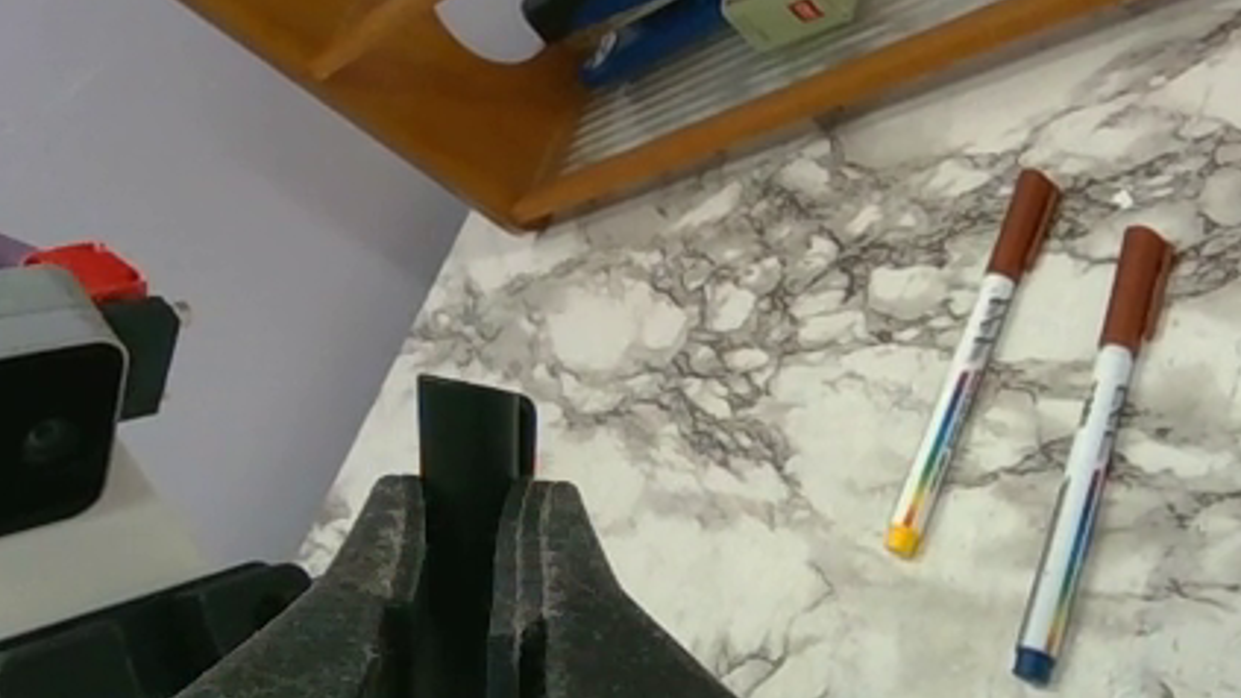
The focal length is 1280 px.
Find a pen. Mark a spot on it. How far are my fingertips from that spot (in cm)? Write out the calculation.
Where the fingertips would meet: pixel (481, 506), depth ≈ 14.9 cm
Pen: pixel (1037, 195), depth ≈ 42.9 cm
Ahead = object depth − fingertip depth = 42.9 − 14.9 = 28.0 cm
Right of the fingertips ≈ 17.5 cm
Down from the fingertips ≈ -7.0 cm
Straight-line distance = √(ahead² + right² + down²) = √(28.0² + 17.5² + (-7.0)²) = 33.8 cm
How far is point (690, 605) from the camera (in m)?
0.470
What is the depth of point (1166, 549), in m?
0.340
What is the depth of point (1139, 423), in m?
0.366
